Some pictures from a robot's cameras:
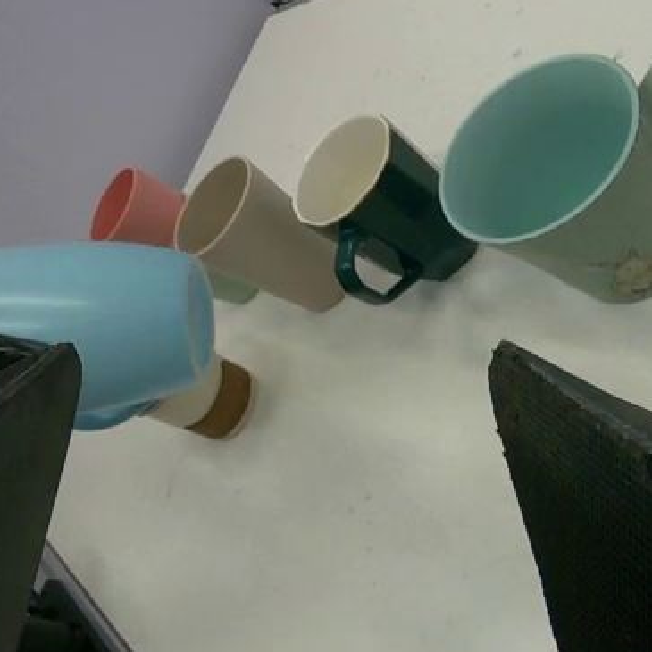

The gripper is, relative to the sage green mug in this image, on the left.
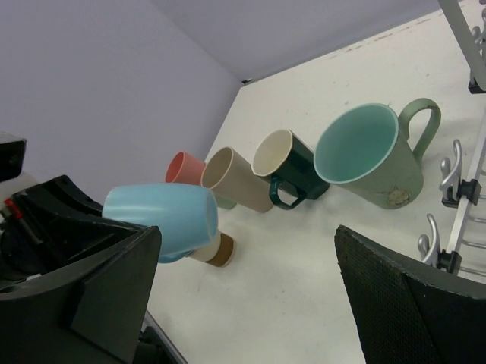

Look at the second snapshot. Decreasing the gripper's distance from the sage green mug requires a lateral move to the right.
